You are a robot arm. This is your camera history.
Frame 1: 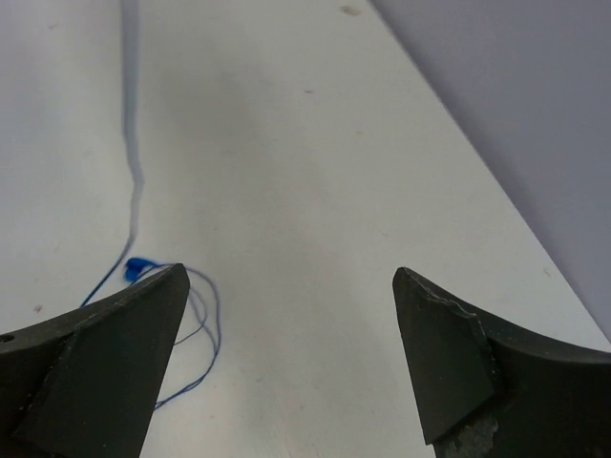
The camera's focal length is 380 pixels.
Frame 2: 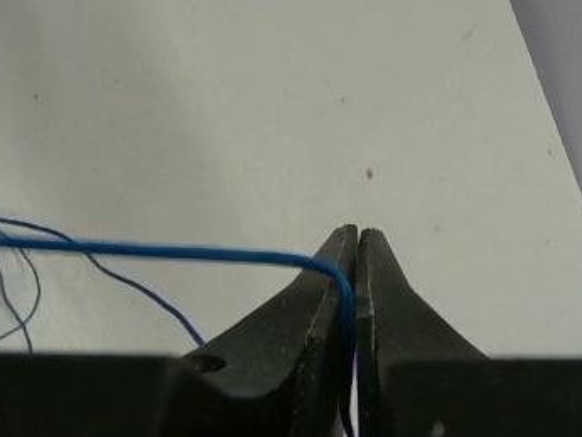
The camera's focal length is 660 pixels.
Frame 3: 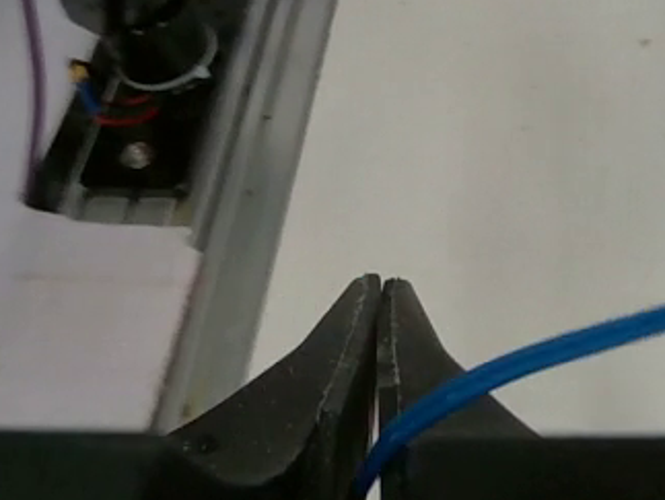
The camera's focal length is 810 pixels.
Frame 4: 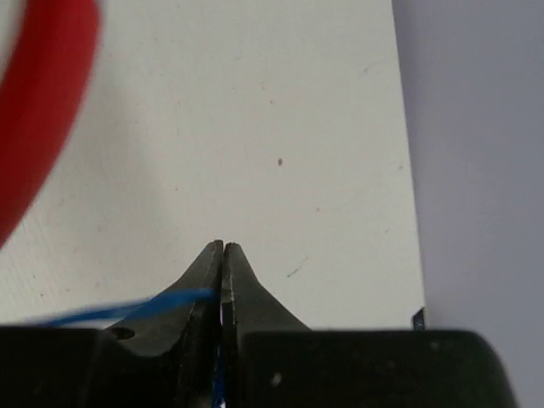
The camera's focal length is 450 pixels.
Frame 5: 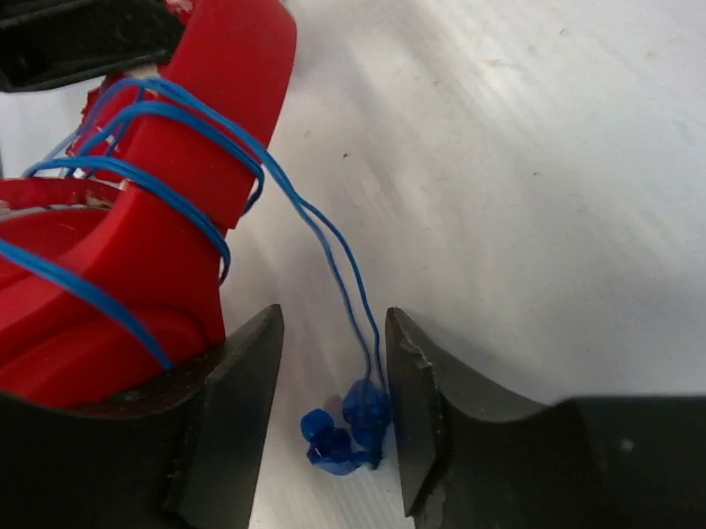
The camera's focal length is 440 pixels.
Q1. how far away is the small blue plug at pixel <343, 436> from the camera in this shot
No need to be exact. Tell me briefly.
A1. Its depth is about 15 centimetres.

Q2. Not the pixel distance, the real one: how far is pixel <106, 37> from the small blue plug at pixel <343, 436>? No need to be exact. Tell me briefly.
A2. Around 17 centimetres, point to point.

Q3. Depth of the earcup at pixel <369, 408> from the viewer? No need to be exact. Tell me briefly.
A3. Approximately 15 centimetres.

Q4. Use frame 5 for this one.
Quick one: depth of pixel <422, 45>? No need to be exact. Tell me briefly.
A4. 16 centimetres or so.

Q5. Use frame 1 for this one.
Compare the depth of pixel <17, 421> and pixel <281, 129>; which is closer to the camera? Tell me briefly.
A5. Pixel <17, 421> is nearer.

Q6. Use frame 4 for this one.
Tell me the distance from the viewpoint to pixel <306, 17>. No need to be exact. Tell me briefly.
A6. Approximately 43 centimetres.

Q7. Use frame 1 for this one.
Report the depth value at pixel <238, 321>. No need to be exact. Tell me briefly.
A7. Roughly 36 centimetres.

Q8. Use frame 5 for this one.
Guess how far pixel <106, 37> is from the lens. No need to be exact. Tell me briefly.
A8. Roughly 16 centimetres from the viewpoint.

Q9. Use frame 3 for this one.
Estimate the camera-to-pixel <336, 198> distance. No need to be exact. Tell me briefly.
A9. About 47 centimetres.

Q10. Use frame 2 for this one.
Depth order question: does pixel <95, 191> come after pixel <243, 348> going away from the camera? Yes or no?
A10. yes

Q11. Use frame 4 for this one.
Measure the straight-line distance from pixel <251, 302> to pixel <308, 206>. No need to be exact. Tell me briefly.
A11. I'd say 37 centimetres.

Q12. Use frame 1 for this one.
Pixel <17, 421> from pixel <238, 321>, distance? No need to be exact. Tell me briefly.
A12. Just about 30 centimetres.

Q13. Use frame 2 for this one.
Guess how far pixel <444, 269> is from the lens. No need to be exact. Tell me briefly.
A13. 50 centimetres from the camera.

